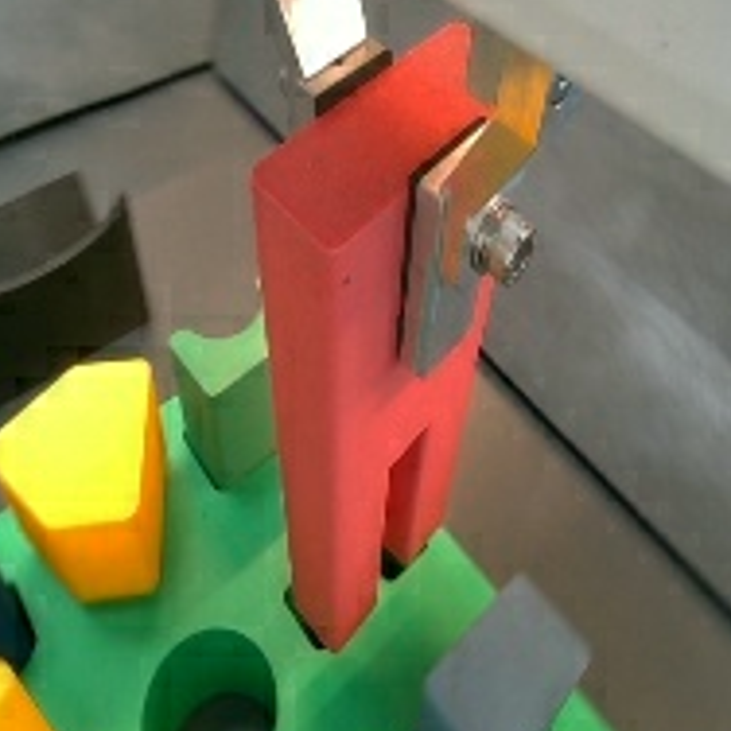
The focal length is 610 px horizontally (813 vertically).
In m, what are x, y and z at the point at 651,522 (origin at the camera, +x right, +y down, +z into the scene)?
(0.160, 0.067, 0.342)

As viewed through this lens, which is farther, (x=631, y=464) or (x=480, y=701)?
(x=631, y=464)

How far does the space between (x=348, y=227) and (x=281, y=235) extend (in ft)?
0.048

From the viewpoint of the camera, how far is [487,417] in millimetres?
386

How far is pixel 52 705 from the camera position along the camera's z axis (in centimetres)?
22.6

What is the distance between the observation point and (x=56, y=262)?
14.08 inches

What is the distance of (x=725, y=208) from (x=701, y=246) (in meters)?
0.020

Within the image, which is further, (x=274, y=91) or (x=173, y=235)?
(x=274, y=91)

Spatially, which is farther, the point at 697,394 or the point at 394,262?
the point at 697,394

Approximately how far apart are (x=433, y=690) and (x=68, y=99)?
527 millimetres

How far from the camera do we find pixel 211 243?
46.7 cm

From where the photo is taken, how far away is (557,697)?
191mm

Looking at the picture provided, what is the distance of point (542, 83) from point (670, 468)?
0.957ft

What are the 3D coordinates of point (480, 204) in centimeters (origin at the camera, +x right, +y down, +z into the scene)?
(2.1, -2.2, 11.5)

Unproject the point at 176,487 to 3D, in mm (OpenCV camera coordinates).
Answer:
(-90, 44, 285)

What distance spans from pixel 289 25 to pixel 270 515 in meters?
0.189

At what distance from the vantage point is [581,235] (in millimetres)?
391

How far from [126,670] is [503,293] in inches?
11.25

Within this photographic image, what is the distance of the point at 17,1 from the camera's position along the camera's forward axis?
508 mm

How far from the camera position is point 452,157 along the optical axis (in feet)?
0.389

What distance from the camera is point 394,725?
9.10 inches

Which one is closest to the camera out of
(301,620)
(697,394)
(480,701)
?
(480,701)

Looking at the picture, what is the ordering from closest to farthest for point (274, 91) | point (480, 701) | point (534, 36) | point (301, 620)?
point (534, 36) < point (480, 701) < point (301, 620) < point (274, 91)
